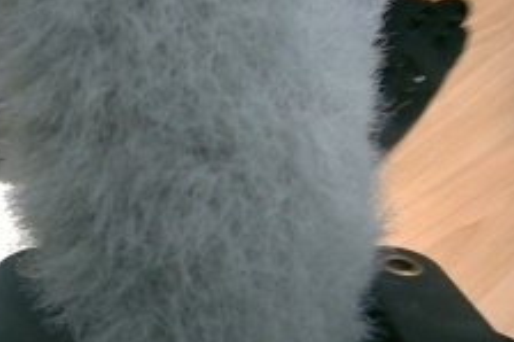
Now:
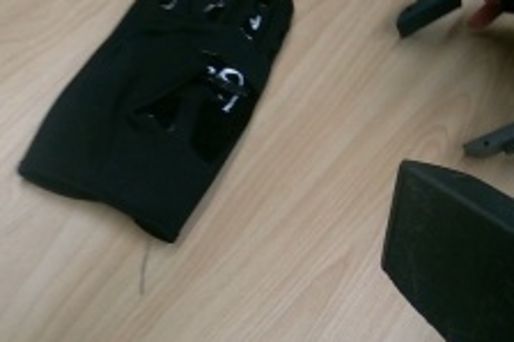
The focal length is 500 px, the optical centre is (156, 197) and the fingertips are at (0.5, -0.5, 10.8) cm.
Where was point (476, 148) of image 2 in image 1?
out of view
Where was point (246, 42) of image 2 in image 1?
[432, 52]
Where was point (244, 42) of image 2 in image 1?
[431, 51]
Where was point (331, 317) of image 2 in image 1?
[462, 259]
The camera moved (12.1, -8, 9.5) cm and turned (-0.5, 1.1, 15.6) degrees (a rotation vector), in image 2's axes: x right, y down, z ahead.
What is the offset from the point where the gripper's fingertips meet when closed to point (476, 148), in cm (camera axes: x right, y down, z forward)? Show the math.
Same point in image 1: out of view, so can't triangulate
Depth by eye ~ 29.3 cm
Right of the camera ~ 18.9 cm
Down from the camera ~ -2.9 cm
From the fingertips = (right, down, depth) - fingertips = (18.9, -2.9, 29.3) - (0.5, -0.5, 10.8) = (18.4, -2.4, 18.5) cm
Would closing now pinch that exact spot? no
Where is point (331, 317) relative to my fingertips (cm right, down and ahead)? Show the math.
Same point in image 1: (462, 259)
Lens distortion: small
Corrected for the turn = (462, 259) rotated by (0.5, -1.1, -15.6) degrees = (454, 172)
Shift in y = 172 - 317 = -145 px
Pixels from centre = 172 - 197 = -25 px
Depth = (focal length * move down - pixels from centre * move ahead) / shift = (500 * (-8) - (-25) * 9.5) / (-145) = (-4000 - (-237.5)) / (-145) = -3762.5 / (-145) = 25.9 cm
Right of the camera = (x - centre x) * depth / focal length = (331 - 156) * 25.9 / 500 = 9.1 cm
Down from the camera = (y - centre y) * depth / focal length = (317 - 197) * 25.9 / 500 = 6.2 cm
From the fingertips = (right, down, depth) - fingertips = (9.1, 6.2, 25.9) - (0.5, -0.5, 10.8) = (8.6, 6.7, 15.1) cm
Would closing now pinch that exact spot? no
